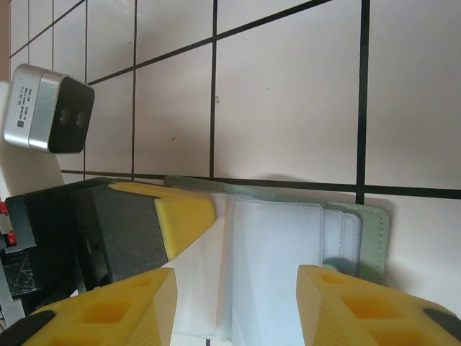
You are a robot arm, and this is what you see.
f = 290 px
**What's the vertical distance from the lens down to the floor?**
About 5.9 inches

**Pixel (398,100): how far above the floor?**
About 0.0 inches

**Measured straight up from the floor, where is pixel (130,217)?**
About 2.6 inches

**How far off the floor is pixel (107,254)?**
About 2.8 inches

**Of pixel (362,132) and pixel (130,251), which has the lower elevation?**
Pixel (362,132)

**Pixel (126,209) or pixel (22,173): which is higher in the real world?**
Pixel (22,173)

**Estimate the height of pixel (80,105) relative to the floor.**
About 2.9 inches

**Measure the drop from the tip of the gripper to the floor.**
About 3.0 inches

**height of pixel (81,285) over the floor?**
About 3.1 inches

